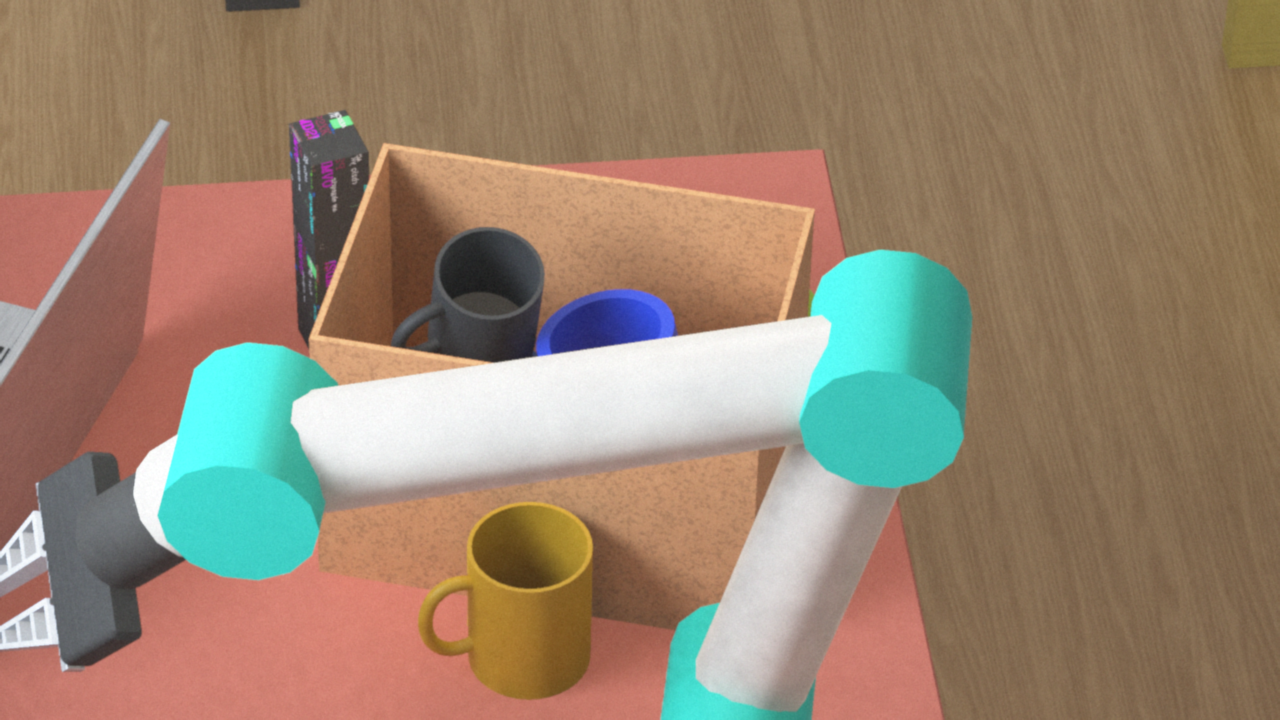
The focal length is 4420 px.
- Where along the depth axis is the mug located at <522, 601>, counting from the camera?
- 2.89 metres
- depth from camera for point <1031, 329>
- 4.29 metres
- Between point <251, 141> and point <655, 474>, which is at greater depth?
- Point <251, 141>
- Compute the depth of point <134, 338> in camera coordinates.
- 3.16 metres
- What's the length of the vector from the mug located at <522, 601> to point <859, 308>?
- 0.51 metres
- Does point <56, 458> sit beyond the 4.6 metres mark from the camera? Write 1 for yes and 0 for no.
- 0
- I'd like to know which is nearer the camera: point <660, 614> or point <859, 308>.
- Point <859, 308>
